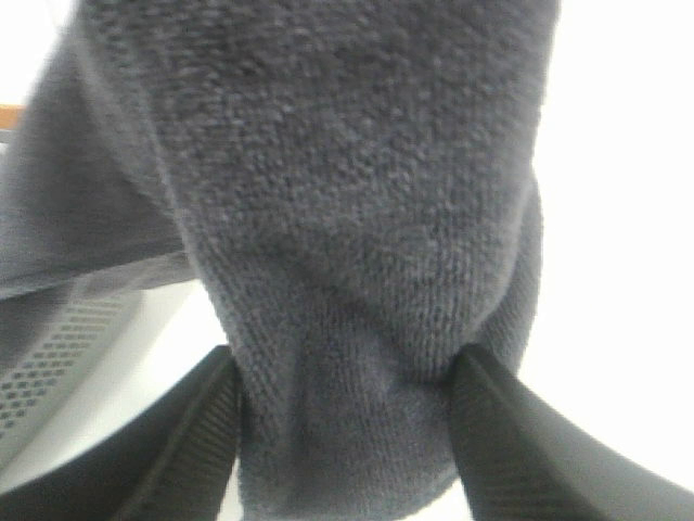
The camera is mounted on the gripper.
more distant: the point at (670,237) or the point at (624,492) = point at (670,237)
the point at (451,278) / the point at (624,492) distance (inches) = 1.8
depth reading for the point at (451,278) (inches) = 4.1
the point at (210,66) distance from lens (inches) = 3.2
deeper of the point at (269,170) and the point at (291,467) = point at (291,467)
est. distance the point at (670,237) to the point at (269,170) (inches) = 25.2
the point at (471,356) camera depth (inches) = 4.3
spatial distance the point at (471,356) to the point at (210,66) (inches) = 2.8
